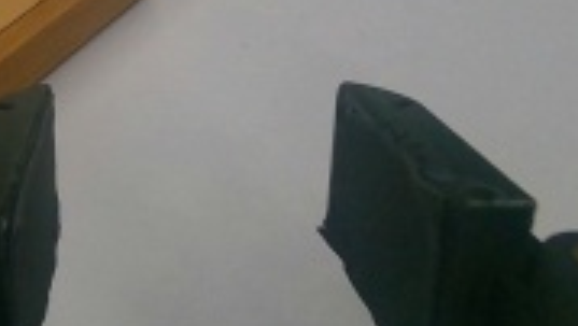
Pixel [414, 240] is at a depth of 3 in.
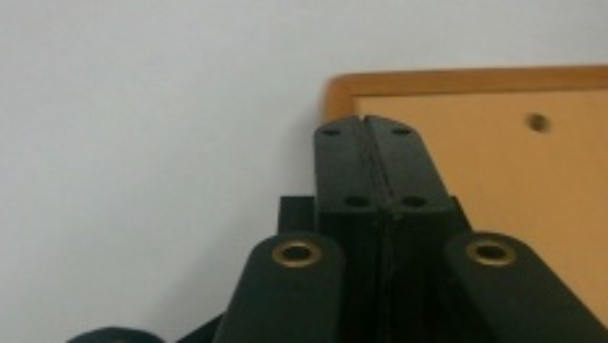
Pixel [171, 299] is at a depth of 6 in.
